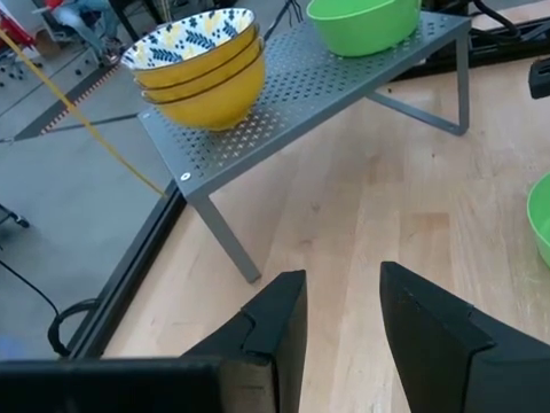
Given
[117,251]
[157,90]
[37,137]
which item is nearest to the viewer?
[157,90]

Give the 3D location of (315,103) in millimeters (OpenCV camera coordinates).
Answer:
(37, -91, 329)

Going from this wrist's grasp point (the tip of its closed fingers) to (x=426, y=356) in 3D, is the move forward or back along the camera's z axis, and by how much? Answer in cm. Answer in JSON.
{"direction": "back", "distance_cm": 3.8}

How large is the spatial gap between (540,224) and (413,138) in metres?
0.194

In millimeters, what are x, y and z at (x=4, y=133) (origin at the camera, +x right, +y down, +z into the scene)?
(-2514, -678, 3640)

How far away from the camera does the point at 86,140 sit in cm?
301.6

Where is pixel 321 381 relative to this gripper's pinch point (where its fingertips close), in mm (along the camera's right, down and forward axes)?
(19, 120, 185)

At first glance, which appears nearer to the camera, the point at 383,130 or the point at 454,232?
the point at 454,232

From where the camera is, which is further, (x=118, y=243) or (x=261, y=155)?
(x=118, y=243)

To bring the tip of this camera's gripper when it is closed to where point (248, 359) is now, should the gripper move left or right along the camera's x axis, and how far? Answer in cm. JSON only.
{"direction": "left", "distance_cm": 2.3}

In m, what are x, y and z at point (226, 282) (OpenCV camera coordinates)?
(-0.052, 0.082, 0.406)

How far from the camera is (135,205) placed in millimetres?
2097

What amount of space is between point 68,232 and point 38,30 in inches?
143.51

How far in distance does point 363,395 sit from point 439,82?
0.435m

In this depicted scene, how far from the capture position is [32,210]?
98.24 inches

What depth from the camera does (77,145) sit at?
303.4 cm

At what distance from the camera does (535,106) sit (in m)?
0.410

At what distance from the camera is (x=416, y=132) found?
457 millimetres

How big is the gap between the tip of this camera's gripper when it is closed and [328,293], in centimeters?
24.8

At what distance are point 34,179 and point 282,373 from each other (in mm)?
3291

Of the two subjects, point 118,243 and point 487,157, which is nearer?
point 487,157

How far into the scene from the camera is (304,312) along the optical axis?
0.090 m

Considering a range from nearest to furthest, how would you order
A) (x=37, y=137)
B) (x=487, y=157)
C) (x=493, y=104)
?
(x=487, y=157)
(x=493, y=104)
(x=37, y=137)

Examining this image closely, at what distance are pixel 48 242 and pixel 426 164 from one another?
7.404 ft

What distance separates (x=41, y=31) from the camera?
15.040 feet

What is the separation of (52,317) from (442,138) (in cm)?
183.9

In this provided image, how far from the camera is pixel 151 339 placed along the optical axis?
0.392 metres
